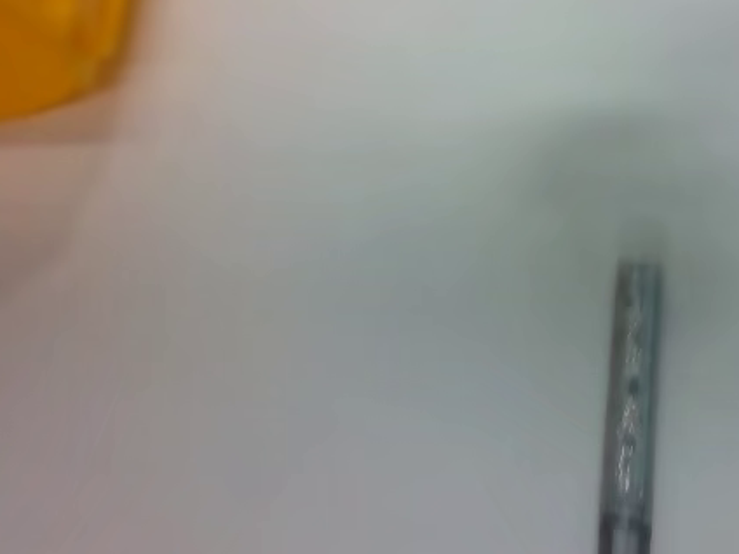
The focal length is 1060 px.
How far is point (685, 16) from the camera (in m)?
0.401
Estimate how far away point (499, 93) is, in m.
0.388
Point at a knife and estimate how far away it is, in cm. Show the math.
Position in the image: (631, 434)
Edges: (604, 448), (654, 451)
Size in the image = sqrt((654 - 604)^2 + (451 - 448)^2) = 50 px
Real size ≈ 1.4 cm
Distance = focal length * real size / size in the image = 1060 * 1.4 / 50 = 29.7 cm
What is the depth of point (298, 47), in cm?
40.8
